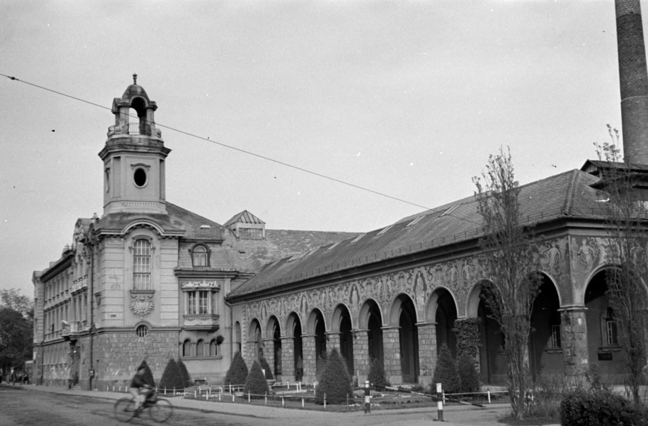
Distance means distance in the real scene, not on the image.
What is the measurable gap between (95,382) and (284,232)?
21.9 meters

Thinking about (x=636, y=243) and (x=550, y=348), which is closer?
(x=636, y=243)

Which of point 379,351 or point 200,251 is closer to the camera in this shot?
point 379,351

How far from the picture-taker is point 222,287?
64312 millimetres

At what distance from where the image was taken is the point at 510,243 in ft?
80.4

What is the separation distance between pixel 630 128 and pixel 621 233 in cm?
2231

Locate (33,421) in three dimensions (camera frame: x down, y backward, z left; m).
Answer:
(6.43, -26.55, 8.96)

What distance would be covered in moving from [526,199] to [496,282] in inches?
552

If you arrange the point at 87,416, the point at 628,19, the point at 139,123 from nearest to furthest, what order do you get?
1. the point at 87,416
2. the point at 628,19
3. the point at 139,123

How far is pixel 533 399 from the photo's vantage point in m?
24.0

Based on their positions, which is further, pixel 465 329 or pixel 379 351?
pixel 379 351

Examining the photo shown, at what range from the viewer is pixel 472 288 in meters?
37.0

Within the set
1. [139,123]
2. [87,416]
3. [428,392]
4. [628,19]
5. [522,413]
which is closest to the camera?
[522,413]

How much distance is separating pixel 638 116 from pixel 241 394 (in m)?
24.7

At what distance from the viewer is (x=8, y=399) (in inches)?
1877

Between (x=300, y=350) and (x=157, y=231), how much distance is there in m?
13.1

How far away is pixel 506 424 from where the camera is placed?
73.3 ft

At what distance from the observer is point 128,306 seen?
5941 centimetres

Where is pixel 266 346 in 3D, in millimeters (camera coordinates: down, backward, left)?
(9163, -59031, 3923)

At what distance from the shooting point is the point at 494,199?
84.6 feet

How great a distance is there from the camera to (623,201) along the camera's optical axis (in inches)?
961

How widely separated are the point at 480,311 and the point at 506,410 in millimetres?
14609

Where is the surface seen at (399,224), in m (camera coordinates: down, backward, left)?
(0.66, -51.25, -4.51)
